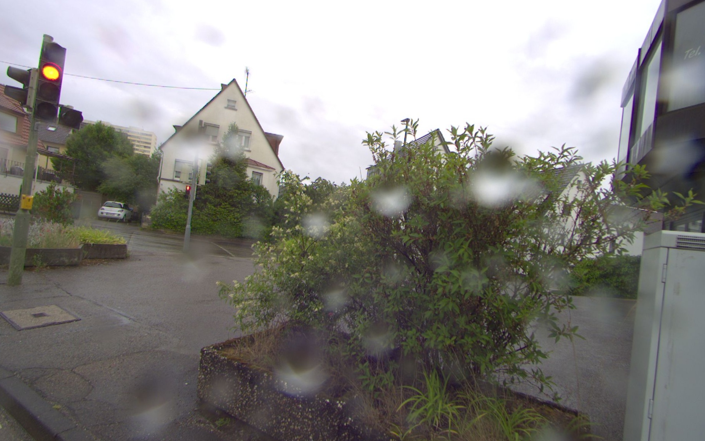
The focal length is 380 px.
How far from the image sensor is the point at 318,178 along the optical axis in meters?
39.8

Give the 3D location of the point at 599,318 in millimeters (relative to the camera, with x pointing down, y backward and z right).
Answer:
(1913, -7603, 5008)

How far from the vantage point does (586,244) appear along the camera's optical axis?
2.27 metres

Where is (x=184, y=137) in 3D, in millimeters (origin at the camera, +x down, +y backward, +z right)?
(-5624, -26519, -11839)

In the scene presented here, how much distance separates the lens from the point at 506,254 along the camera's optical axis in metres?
1.97

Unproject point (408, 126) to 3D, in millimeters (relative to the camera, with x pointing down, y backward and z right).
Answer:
(-579, -2438, 360)

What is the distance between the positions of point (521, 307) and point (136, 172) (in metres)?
32.9

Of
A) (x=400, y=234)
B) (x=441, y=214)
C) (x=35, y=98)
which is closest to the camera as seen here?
(x=441, y=214)

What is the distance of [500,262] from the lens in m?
1.97

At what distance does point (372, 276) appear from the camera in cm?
283

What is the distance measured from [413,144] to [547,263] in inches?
43.8

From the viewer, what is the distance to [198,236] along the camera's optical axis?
941 inches

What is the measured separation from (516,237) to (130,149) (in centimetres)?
4461

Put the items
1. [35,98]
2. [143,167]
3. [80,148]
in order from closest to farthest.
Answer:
1. [35,98]
2. [143,167]
3. [80,148]

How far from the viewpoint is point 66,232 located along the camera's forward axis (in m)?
7.27

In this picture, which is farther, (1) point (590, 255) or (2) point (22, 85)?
(2) point (22, 85)

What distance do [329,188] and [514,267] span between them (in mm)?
37847

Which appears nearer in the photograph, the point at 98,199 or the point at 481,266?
the point at 481,266

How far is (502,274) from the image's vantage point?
7.56 feet

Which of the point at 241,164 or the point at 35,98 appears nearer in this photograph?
the point at 35,98

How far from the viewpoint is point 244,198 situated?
24.6 metres

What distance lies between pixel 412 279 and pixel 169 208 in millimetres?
24115

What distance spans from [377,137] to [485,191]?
2.67 ft
